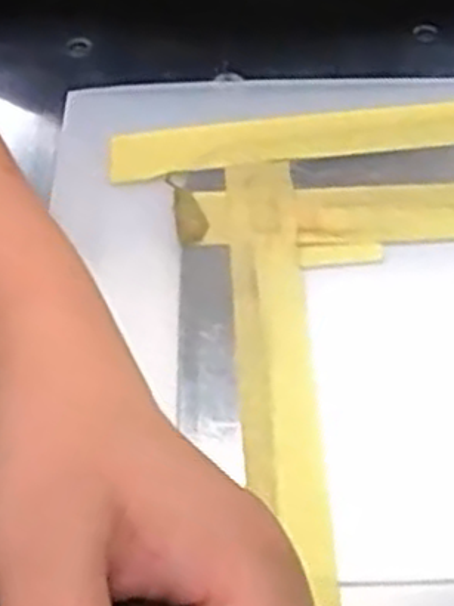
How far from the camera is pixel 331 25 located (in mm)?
428

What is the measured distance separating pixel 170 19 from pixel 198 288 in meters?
0.155

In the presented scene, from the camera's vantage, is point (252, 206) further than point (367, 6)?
No

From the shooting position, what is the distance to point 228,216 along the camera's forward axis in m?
0.349

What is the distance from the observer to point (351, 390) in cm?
31.3

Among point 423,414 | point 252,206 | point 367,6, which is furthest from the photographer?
point 367,6

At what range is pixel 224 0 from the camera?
1.454 feet

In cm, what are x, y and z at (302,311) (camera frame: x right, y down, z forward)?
(2.5, 0.2, 33.0)

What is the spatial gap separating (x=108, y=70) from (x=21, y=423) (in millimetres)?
218

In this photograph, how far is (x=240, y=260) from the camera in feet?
1.102

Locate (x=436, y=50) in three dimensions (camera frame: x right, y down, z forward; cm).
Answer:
(8.8, -10.6, 40.2)

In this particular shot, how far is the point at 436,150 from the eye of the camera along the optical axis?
1.196ft

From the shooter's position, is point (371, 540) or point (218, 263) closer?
point (371, 540)

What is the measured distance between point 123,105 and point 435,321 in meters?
0.153

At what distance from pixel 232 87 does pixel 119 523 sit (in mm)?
226

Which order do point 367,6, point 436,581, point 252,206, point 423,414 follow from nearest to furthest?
point 436,581 < point 423,414 < point 252,206 < point 367,6

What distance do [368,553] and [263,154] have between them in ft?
0.499

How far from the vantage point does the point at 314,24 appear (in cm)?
42.9

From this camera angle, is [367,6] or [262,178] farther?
[367,6]

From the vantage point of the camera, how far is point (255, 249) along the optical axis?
1.114ft

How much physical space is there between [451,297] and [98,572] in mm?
175

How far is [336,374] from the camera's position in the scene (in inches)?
12.47

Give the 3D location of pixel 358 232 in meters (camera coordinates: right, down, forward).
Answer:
(0.046, -0.025, 0.345)
